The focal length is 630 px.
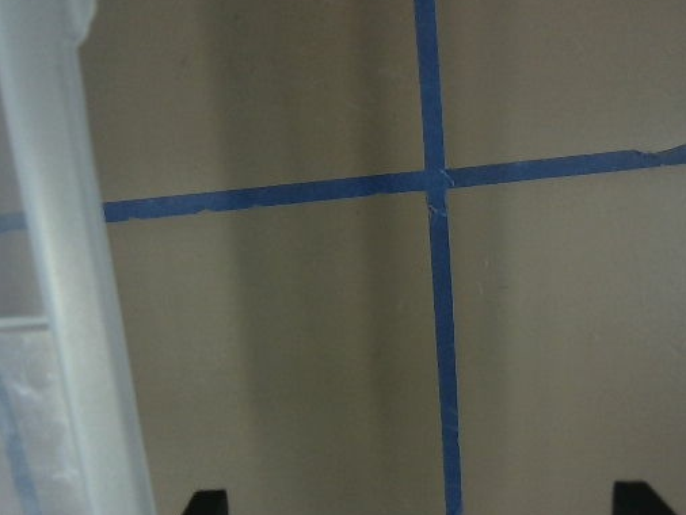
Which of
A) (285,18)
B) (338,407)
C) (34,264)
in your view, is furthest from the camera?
(338,407)

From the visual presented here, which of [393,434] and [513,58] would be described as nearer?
[513,58]

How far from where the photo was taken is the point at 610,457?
36.2 centimetres

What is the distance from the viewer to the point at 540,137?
1.025ft

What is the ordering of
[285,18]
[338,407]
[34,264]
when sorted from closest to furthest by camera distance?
1. [285,18]
2. [34,264]
3. [338,407]

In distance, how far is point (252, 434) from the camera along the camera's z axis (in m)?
0.350

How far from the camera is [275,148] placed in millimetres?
310

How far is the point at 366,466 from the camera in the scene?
14.11 inches

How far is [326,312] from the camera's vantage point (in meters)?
0.333

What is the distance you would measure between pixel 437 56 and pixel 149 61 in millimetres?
134

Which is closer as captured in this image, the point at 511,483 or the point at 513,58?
the point at 513,58

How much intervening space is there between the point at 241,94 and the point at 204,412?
0.557ft

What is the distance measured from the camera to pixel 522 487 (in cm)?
36.5

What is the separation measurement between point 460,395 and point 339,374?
2.71 inches

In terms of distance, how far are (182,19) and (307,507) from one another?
26.9 centimetres

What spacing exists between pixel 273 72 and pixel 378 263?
10.7 centimetres

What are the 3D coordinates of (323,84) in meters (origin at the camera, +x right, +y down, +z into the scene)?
(-0.009, -0.082, 0.303)

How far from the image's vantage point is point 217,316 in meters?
0.332

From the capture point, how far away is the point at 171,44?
0.297 meters

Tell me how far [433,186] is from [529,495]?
0.195 meters

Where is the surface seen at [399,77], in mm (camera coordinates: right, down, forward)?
(27, -86, 303)

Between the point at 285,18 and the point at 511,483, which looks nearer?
the point at 285,18

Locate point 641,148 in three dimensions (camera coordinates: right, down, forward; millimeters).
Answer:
(152, -55, 315)
